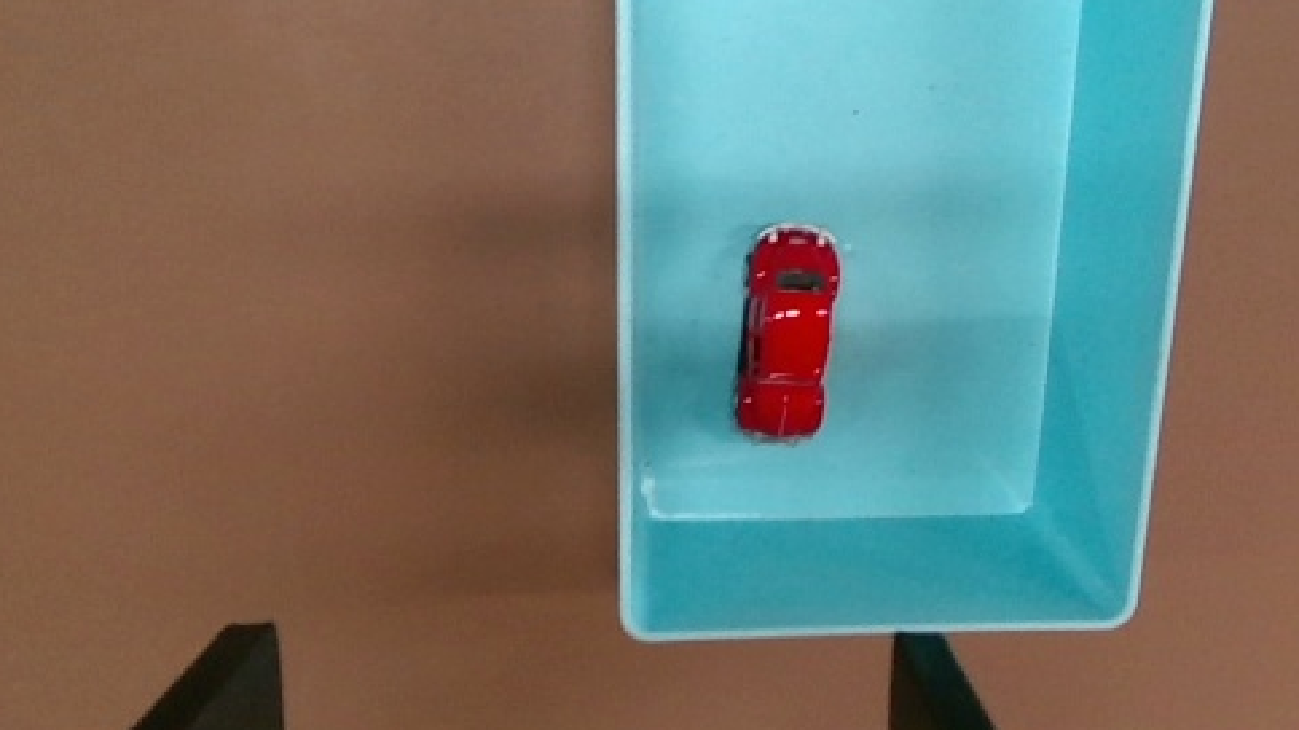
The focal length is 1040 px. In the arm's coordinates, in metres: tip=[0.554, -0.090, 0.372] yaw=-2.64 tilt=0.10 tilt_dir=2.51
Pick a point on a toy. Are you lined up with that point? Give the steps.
Toy: at (782, 328)
Spot straight below the gripper: (605, 251)
Gap right in the picture: about 0.084 m
Gap up in the picture: about -0.032 m
Picture right, in the arm's axes = (cos(yaw), sin(yaw)) = (cos(-2.64), sin(-2.64)) = (-0.877, -0.481)
Picture up, in the arm's axes = (-sin(yaw), cos(yaw)) = (0.481, -0.877)
Move = gap right * picture right + gap up * picture up = 0.084 * (-0.877, -0.481) + (-0.032) * (0.481, -0.877) = (-0.089, -0.012) m
Goal = tip + move = (0.554, -0.090) + (-0.089, -0.012) = (0.465, -0.102) m
Length of the move = sqrt((-0.089)^2 + (-0.012)^2) = 0.090 m
Lined up (within 0.02 m)? 0.090 >= 0.02, so no
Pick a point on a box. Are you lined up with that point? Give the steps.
Box: at (1131, 253)
Spot straight below the gripper: (605, 251)
Gap right in the picture: about 0.239 m
Gap up in the picture: about 0.007 m
Picture right, in the arm's axes = (cos(yaw), sin(yaw)) = (cos(-2.64), sin(-2.64)) = (-0.877, -0.481)
Picture up, in the arm's axes = (-sin(yaw), cos(yaw)) = (0.481, -0.877)
Move = gap right * picture right + gap up * picture up = 0.239 * (-0.877, -0.481) + 0.007 * (0.481, -0.877) = (-0.206, -0.121) m
Goal = tip + move = (0.554, -0.090) + (-0.206, -0.121) = (0.348, -0.211) m
Length of the move = sqrt((-0.206)^2 + (-0.121)^2) = 0.239 m
Lined up (within 0.02 m)? 0.239 >= 0.02, so no
